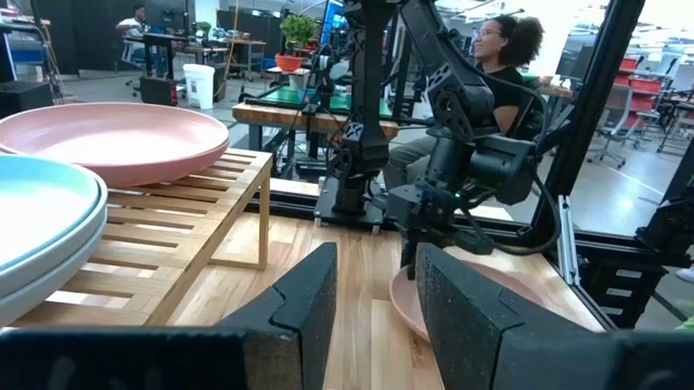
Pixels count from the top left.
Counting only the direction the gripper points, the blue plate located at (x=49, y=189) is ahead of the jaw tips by 11.9 cm.
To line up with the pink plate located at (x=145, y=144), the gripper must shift left.
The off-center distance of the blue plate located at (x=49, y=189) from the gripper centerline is 20.8 cm left.
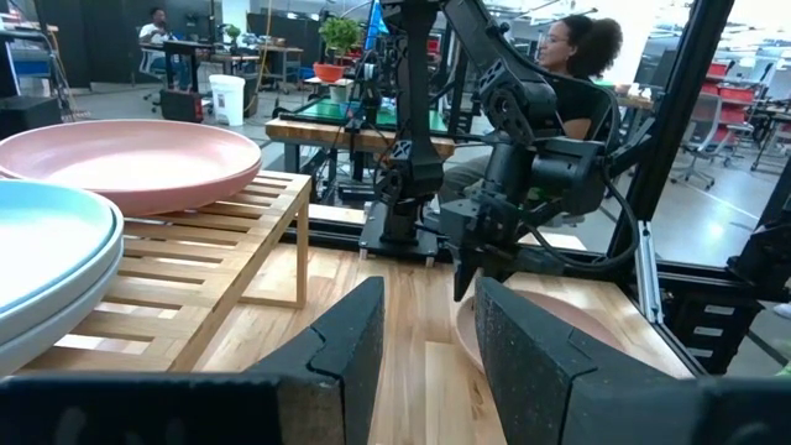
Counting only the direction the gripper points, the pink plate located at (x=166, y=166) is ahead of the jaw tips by 26.5 cm.
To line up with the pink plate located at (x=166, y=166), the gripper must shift left.
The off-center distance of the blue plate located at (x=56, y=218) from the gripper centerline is 20.9 cm left.
